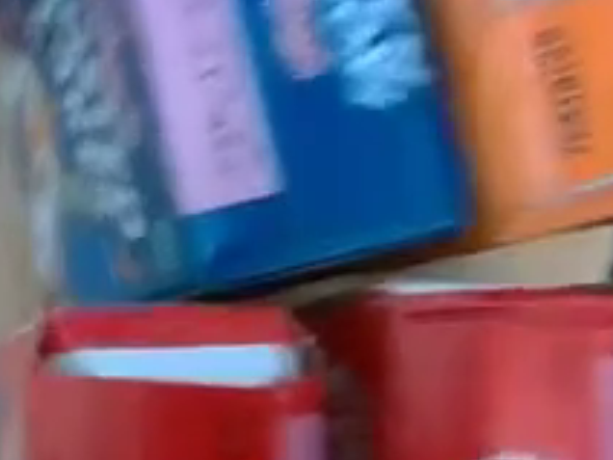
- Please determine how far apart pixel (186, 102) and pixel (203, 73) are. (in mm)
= 5
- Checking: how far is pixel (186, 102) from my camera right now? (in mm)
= 131
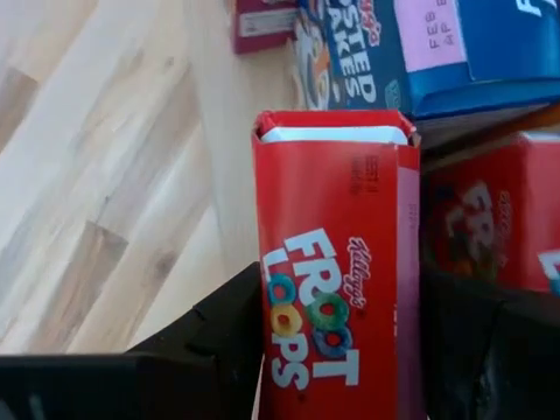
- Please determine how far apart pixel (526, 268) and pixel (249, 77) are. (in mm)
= 155
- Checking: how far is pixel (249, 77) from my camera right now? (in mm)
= 198
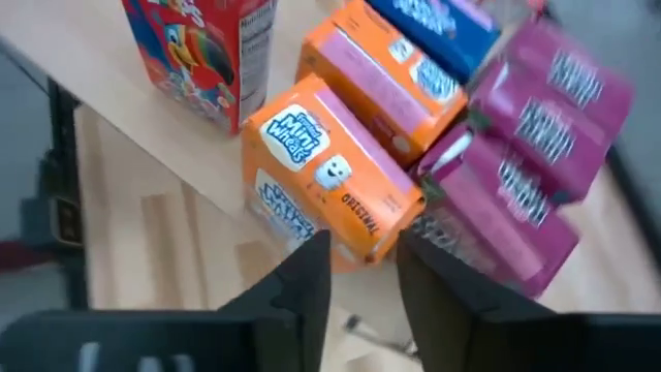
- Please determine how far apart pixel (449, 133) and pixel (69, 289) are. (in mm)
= 371
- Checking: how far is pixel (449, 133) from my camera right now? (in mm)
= 153
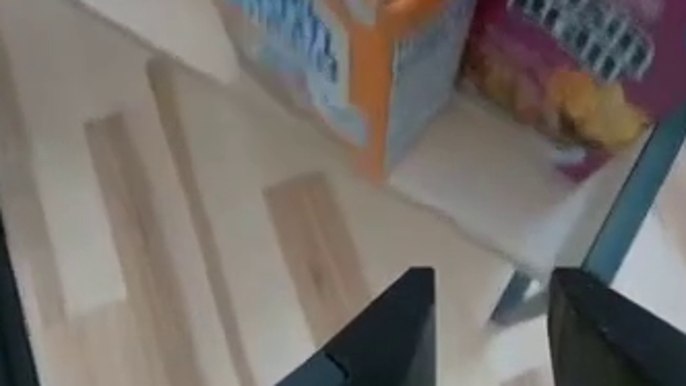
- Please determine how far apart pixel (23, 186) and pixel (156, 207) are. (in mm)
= 75
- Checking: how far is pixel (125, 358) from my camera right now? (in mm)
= 382
